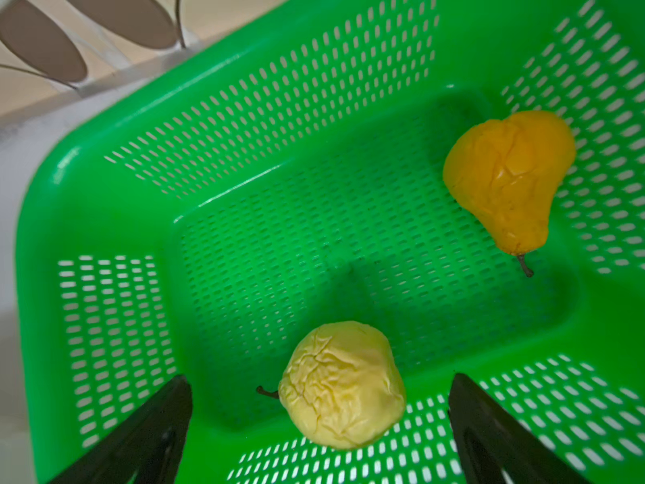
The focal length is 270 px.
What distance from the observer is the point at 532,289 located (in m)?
0.198

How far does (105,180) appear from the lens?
194 mm

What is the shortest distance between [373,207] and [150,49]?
0.295 meters

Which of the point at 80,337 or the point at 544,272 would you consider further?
the point at 544,272

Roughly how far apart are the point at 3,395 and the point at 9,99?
0.304 m

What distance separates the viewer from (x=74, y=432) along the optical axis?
6.28 inches

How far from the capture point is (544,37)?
0.167 meters

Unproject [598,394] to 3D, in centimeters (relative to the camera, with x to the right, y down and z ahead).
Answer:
(15.4, 7.9, 15.7)

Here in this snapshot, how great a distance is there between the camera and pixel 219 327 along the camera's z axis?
242mm

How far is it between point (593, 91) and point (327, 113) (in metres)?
0.163

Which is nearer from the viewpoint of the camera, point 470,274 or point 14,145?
point 470,274

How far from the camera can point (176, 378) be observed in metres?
0.091

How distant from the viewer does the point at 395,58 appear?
195 mm

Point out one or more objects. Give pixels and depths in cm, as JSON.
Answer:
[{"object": "pale cream-yellow pear", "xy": [340, 385], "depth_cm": 15.3}]

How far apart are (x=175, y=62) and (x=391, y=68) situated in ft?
0.847

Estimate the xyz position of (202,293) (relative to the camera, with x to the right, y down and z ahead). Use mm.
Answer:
(-112, 44, 249)

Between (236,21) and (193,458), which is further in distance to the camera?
(236,21)

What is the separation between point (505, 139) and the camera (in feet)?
0.520
